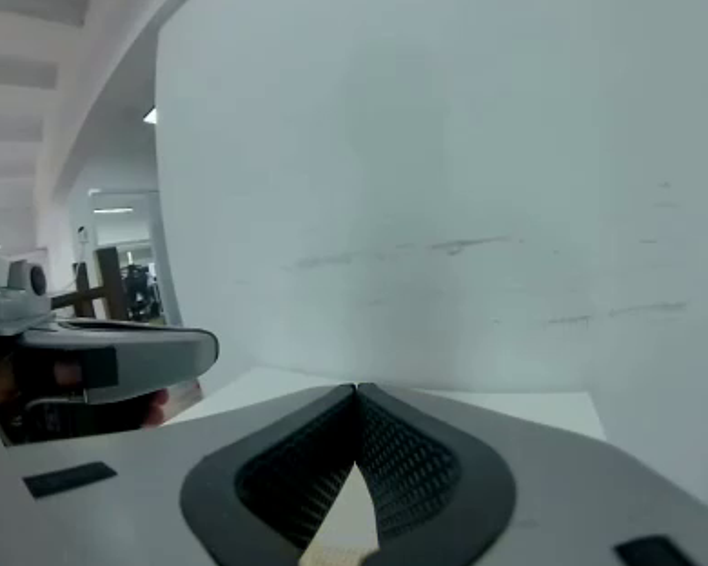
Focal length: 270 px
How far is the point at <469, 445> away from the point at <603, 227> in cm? 47.9
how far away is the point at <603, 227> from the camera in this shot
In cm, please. 34.0
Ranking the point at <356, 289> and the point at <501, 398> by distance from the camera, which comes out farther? point at <356, 289>
